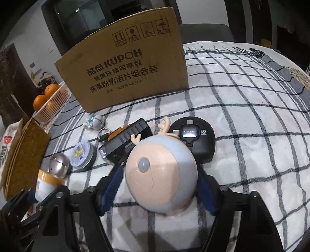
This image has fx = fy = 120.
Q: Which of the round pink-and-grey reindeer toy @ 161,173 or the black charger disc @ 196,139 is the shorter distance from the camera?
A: the round pink-and-grey reindeer toy
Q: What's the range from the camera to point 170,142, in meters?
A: roughly 0.095 meters
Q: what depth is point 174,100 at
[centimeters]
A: roughly 19.6 centimeters
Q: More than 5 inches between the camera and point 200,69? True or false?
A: true
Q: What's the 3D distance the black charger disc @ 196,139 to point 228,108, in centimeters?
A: roughly 9.4 centimeters
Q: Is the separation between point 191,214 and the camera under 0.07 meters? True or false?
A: false
